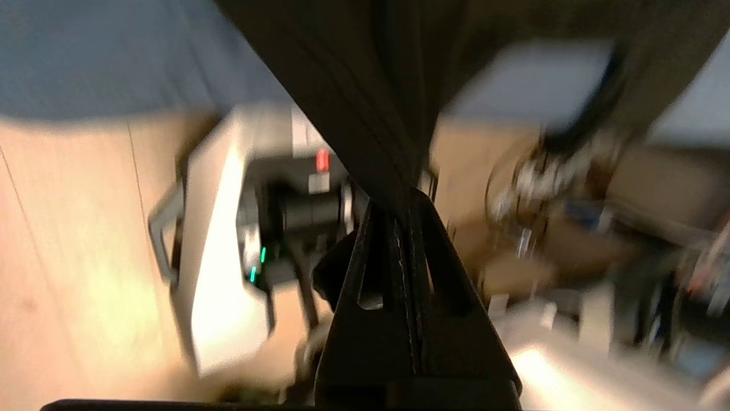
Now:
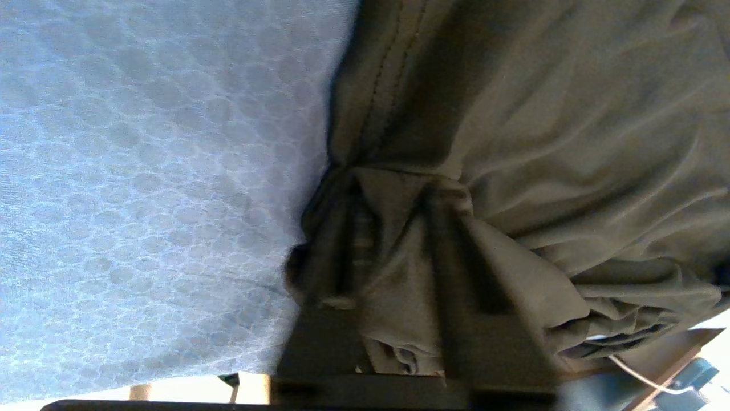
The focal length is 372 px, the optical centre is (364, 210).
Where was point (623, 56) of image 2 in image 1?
out of view
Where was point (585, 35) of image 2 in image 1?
out of view
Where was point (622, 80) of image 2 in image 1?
out of view
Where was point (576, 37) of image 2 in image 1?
out of view
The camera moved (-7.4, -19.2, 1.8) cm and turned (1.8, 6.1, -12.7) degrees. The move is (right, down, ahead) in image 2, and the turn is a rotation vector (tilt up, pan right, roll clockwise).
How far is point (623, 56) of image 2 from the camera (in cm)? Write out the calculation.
In image 1: out of view, so can't triangulate
Estimated depth ≈ 13.4 cm
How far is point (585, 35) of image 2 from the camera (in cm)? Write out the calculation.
In image 1: out of view, so can't triangulate
Estimated depth ≈ 12.1 cm
